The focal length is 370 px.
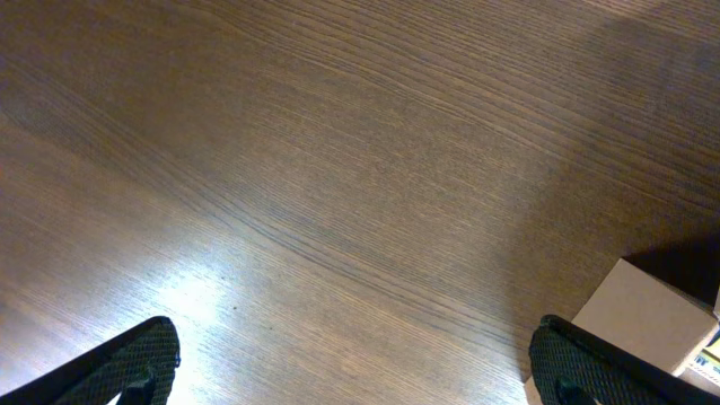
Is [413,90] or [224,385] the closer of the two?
[413,90]

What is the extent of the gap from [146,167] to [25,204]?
0.17m

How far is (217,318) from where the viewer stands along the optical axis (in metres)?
0.37

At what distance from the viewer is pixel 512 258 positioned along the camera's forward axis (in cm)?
29.6

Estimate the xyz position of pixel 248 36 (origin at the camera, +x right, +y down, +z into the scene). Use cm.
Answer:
(-9.7, -14.5, 31.9)

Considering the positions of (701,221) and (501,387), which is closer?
(701,221)

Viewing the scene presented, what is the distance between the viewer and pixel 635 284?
0.810 ft

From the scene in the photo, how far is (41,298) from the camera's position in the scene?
426 millimetres

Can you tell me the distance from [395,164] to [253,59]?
6.12 inches

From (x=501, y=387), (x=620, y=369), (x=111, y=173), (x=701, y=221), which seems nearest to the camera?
(x=620, y=369)

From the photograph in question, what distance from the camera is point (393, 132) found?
0.30 m

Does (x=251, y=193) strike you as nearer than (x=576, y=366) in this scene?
No

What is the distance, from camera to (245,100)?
1.077 feet

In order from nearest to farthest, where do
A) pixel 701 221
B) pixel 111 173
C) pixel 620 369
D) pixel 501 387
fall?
pixel 620 369, pixel 701 221, pixel 501 387, pixel 111 173

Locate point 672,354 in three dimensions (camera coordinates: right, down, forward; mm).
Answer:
(164, 80, 190)

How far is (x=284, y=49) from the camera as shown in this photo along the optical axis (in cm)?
31.3

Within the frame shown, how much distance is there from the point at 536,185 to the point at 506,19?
0.13 metres

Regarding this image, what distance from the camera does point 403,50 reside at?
0.29 m

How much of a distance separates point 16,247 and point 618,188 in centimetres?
61.5

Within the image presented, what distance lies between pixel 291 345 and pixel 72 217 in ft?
0.91

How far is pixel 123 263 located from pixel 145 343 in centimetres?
37.2

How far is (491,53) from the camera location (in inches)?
10.89

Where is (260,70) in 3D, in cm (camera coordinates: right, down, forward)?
(-8.7, -11.6, 32.1)
